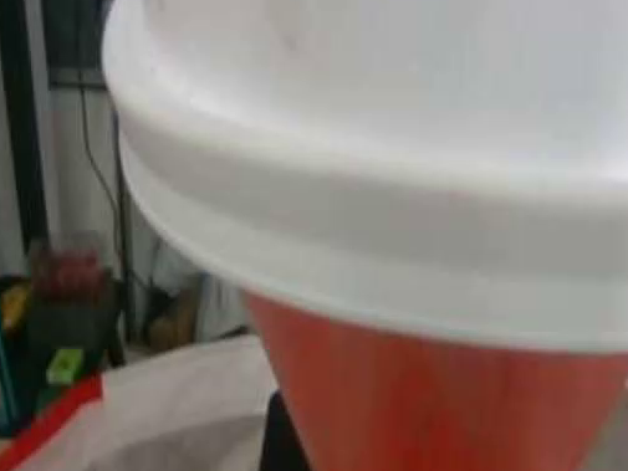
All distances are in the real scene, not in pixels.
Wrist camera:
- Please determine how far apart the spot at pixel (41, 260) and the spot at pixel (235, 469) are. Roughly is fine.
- 982 mm.
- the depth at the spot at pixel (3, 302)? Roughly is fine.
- 1075 mm.
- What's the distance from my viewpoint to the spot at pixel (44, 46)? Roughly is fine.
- 1476 mm.
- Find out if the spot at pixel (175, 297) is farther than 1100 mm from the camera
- Yes.
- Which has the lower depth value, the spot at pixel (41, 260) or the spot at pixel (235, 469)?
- The spot at pixel (235, 469).
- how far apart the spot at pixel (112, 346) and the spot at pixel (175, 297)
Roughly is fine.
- 675 mm.
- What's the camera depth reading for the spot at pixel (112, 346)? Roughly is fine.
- 1156 mm.
